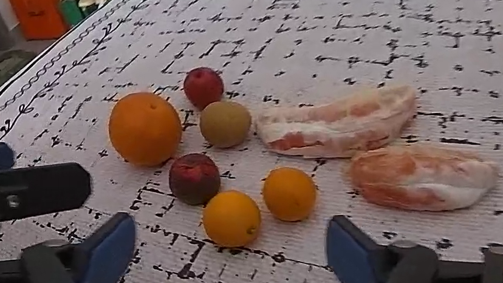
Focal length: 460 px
To keep a tool well away from the small orange fruit @ (x=288, y=190), on which side of the small red fruit @ (x=204, y=86) should it wait, left or right in the image?
A: right
B: left
B: left
Suppose a hand passes sideways just in front of the lens, blocking the small orange fruit @ (x=288, y=190) earlier than the small red fruit @ (x=204, y=86). From which side, right or left, did it enter?
A: left
B: right
B: right
If you crop this photo a little at a time from the top edge, which of the small orange fruit @ (x=288, y=190) or the small red fruit @ (x=204, y=86) gets cut off first?
A: the small orange fruit
B: the small red fruit
B: the small red fruit
Which has less clearance from the photo's top edge, the small orange fruit @ (x=288, y=190) or the small red fruit @ (x=204, y=86)?
A: the small red fruit
B: the small orange fruit
A: the small red fruit
